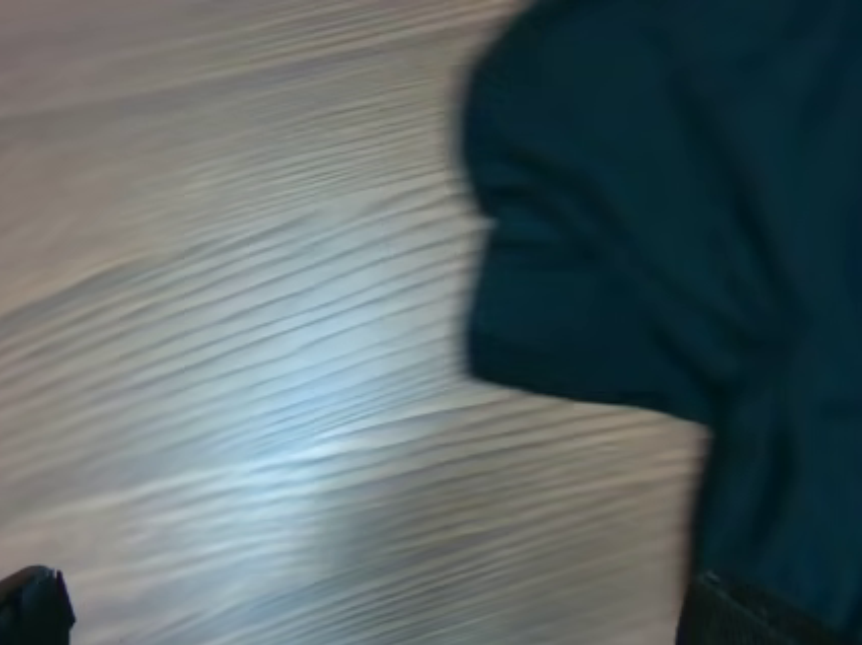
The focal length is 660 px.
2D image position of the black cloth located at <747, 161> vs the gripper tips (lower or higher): higher
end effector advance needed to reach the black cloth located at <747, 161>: 31.3 cm
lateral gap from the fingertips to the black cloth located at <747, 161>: right 20.9 cm
